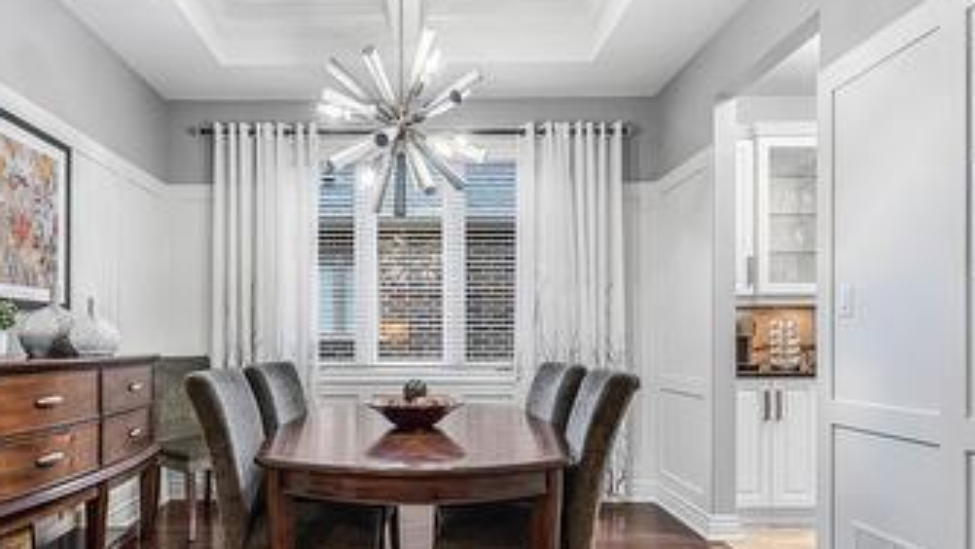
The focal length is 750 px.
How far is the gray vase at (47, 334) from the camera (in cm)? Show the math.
Edges: (16, 331), (70, 331)
True size ~ 21.2 cm
Size in the image = 70 - 16 = 54 px
Depth = focal length * true size / size in the image = 750 * 21.2 / 54 = 294.4 cm
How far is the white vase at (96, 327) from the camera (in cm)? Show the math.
Edges: (92, 296), (92, 356)
True size ~ 24.3 cm
Size in the image = 356 - 296 = 60 px
Depth = focal length * true size / size in the image = 750 * 24.3 / 60 = 303.8 cm
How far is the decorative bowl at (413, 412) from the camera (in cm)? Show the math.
Edges: (371, 409), (459, 404)
True size ~ 32.0 cm
Size in the image = sqrt((459 - 371)**2 + (409 - 404)**2) = 88 px
Depth = focal length * true size / size in the image = 750 * 32.0 / 88 = 272.7 cm
